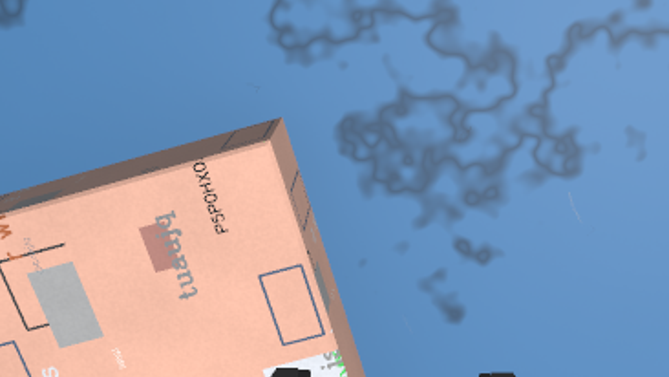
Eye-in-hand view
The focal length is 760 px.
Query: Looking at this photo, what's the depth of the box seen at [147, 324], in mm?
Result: 163 mm
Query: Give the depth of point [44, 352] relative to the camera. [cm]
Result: 16.6 cm
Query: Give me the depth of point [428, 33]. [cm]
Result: 16.6 cm
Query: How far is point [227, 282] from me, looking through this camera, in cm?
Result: 16.0 cm
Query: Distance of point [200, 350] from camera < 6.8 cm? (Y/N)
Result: N
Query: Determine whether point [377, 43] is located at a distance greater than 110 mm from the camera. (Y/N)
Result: Y
